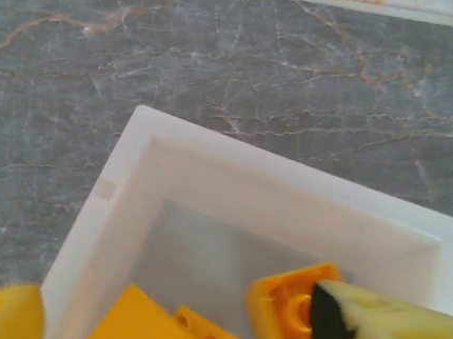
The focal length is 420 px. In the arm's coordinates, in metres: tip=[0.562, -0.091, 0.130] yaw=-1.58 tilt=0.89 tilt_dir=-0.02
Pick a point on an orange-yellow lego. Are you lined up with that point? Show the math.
Orange-yellow lego: pixel (276, 298)
Going straight down, the gripper lands at: (175, 320)
Gap right in the image ≈ 0.040 m
Gap up in the image ≈ 0.007 m
Image right, in the arm's axes = (cos(yaw), sin(yaw)) = (cos(-1.58), sin(-1.58)) = (-0.009, -1.000)
Image up, in the arm's axes = (-sin(yaw), cos(yaw)) = (1.000, -0.009)
Move = gap right × image right + gap up × image up = 0.040 × (-0.009, -1.000) + 0.007 × (1.000, -0.009) = (0.007, -0.040) m
Target = tip + move = (0.562, -0.091) + (0.007, -0.040) = (0.569, -0.131) m
Length of the move = √(0.007² + (-0.040)²) = 0.041 m
Lined up (within 0.02 m)? 0.041 ≥ 0.02, so no
